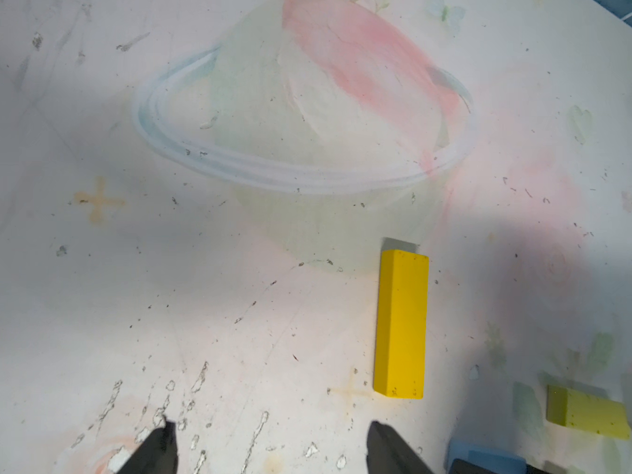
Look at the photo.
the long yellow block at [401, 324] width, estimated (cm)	3.3
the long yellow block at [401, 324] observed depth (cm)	20.8
